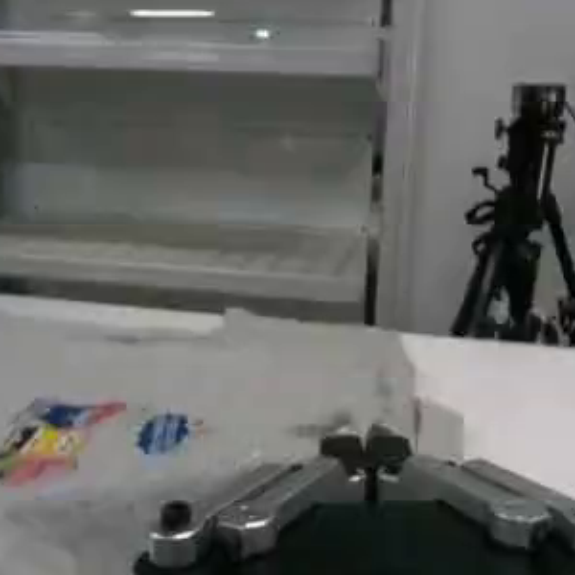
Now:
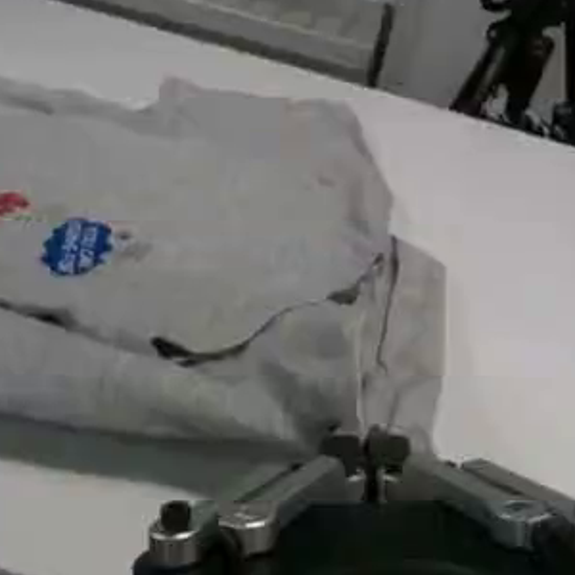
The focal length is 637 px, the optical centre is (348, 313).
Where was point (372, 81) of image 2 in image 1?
[370, 313]
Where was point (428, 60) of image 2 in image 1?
[427, 276]
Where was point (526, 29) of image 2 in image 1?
[511, 238]
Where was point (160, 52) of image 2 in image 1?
[146, 331]
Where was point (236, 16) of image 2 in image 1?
[235, 275]
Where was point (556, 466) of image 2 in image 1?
out of view
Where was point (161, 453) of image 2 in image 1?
out of view
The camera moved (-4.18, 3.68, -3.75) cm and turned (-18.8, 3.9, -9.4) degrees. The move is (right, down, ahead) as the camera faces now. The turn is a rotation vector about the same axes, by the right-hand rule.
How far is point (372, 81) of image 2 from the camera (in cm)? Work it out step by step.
In image 1: (370, 313)
Lens distortion: small
Without the rotation = (370, 313) rotated by (18.8, -3.9, 9.4) degrees = (344, 97)
Parallax in x = 344 - 372 = -28 px
Pixels from centre = 344 - 348 = -4 px
Depth = (focal length · move right - pixels from centre · move ahead) / parallax = (637 · (-4.18) - (-4) · (-3.75)) / (-28) = (-2662.66 - 15) / (-28) = -2677.66 / (-28) = 95.6 cm
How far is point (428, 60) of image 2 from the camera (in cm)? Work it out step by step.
In image 1: (427, 276)
Lens distortion: small
Without the rotation = (427, 276) rotated by (18.8, -3.9, 9.4) degrees = (411, 67)
Parallax in x = 411 - 428 = -17 px
Pixels from centre = 411 - 348 = 63 px
Depth = (focal length · move right - pixels from centre · move ahead) / parallax = (637 · (-4.18) - 63 · (-3.75)) / (-17) = (-2662.66 - (-236.25)) / (-17) = -2426.41 / (-17) = 142.7 cm
